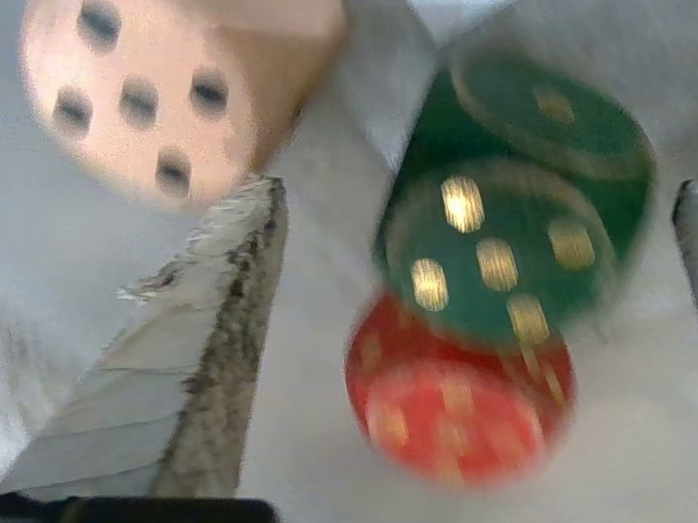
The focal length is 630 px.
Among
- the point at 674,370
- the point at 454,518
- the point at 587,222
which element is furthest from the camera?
the point at 454,518

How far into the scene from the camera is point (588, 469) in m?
0.234

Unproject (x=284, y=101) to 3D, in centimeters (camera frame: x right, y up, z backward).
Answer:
(-1.3, 3.3, -13.1)

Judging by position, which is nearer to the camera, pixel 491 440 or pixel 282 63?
pixel 282 63

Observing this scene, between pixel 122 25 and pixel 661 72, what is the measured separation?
0.118 metres

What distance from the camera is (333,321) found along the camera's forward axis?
0.217 m

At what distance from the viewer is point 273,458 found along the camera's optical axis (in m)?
0.275

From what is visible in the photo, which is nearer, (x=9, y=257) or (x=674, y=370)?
(x=674, y=370)

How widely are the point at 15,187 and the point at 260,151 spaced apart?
0.395 ft

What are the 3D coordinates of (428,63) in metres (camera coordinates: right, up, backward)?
(0.020, 0.049, -0.154)

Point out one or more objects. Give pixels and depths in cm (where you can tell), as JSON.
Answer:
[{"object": "dark green die", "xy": [519, 238]}, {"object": "beige die", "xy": [170, 48], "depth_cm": 11.9}, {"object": "red die", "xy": [450, 402], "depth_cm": 15.1}]

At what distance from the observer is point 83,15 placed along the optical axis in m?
0.121

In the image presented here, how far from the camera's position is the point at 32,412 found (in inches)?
11.55

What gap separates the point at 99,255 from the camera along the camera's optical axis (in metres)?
0.223

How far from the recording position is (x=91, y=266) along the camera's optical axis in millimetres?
227

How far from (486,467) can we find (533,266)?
2.77 inches

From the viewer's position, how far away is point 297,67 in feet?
0.431

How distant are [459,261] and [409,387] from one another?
4.2 cm
